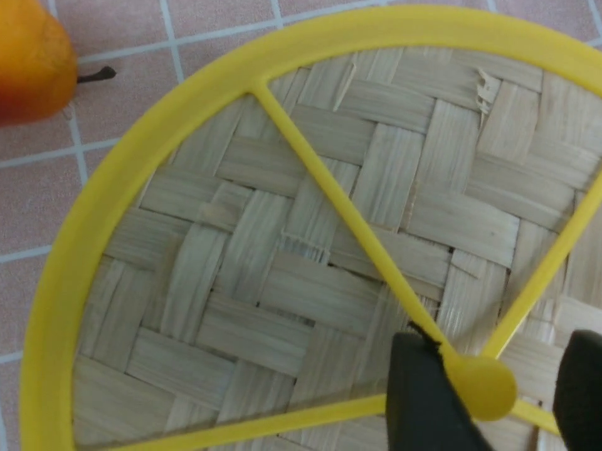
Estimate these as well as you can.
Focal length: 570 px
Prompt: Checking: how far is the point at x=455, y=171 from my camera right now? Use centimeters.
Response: 16.6

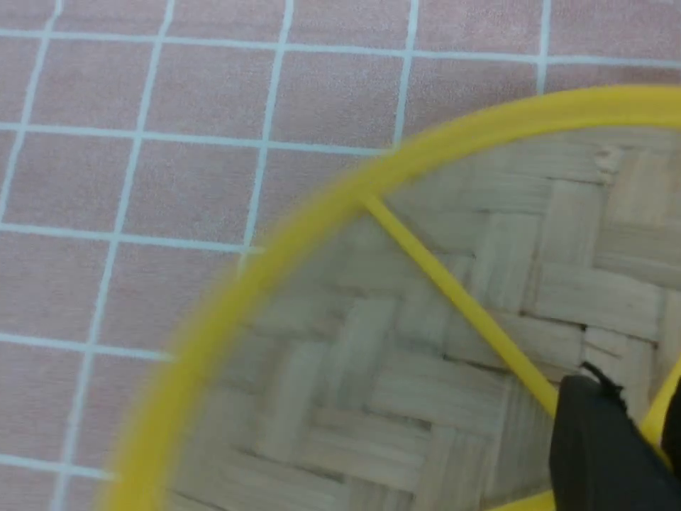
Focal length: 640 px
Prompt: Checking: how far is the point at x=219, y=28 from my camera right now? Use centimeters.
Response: 27.5

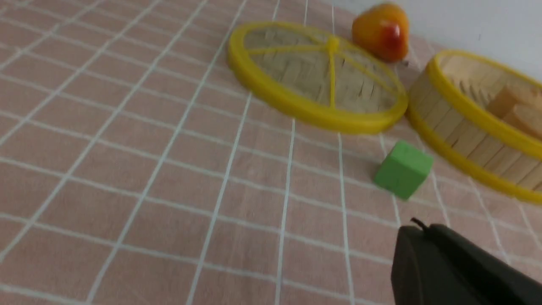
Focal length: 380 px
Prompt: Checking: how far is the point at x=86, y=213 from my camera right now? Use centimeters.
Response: 22.9

